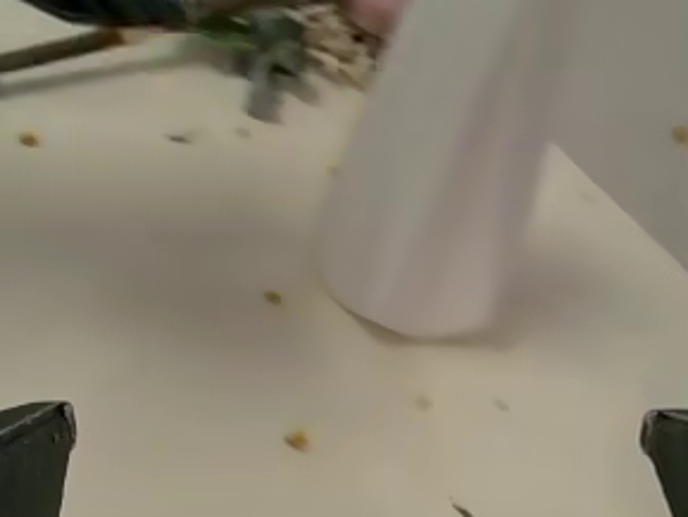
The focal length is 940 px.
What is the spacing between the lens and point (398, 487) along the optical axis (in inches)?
11.88

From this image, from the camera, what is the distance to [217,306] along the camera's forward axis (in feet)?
1.132

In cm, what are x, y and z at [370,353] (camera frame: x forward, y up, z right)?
(34.4, -3.5, 0.9)

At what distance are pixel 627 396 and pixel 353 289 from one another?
112 millimetres

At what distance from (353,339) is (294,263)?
0.143 ft

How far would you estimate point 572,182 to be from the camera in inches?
18.09

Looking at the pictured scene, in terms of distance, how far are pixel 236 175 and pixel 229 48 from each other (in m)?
0.102

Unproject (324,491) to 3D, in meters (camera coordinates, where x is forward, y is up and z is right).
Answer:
(0.294, -0.073, -0.006)

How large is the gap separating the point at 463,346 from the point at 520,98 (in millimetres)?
102

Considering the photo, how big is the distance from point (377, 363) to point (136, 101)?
17.7cm

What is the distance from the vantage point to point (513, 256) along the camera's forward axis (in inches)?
13.39

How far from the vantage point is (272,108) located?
0.450m

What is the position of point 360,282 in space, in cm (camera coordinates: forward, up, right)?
(34.0, -0.9, 0.6)

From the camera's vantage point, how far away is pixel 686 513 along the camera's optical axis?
96 millimetres

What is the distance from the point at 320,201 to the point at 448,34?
0.127 m

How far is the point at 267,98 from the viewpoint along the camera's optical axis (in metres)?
0.454

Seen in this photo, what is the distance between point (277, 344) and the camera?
0.337 metres

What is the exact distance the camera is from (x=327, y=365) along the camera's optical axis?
1.101 feet
